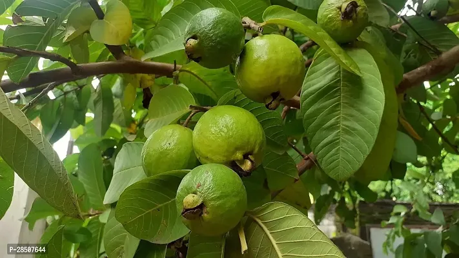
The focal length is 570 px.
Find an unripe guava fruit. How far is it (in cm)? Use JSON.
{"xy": [270, 69], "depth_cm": 44.8}
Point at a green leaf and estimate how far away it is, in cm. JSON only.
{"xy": [341, 111], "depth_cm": 50.6}
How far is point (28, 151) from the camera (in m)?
0.407
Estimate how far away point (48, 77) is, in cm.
54.6
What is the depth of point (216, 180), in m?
0.406
